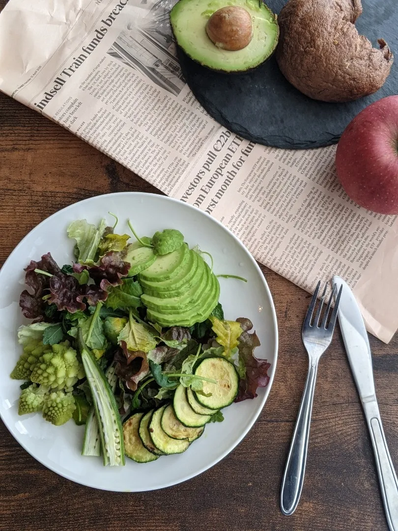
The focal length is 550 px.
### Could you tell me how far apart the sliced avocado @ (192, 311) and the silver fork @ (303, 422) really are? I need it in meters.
roughly 0.148 m

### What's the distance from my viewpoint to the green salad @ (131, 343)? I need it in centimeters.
roughly 44.1 cm

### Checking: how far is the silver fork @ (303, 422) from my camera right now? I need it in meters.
roughly 0.485 m

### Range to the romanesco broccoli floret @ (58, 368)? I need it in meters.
roughly 0.426 m

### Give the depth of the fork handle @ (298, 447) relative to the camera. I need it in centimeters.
roughly 48.4 cm

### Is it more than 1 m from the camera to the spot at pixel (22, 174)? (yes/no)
no

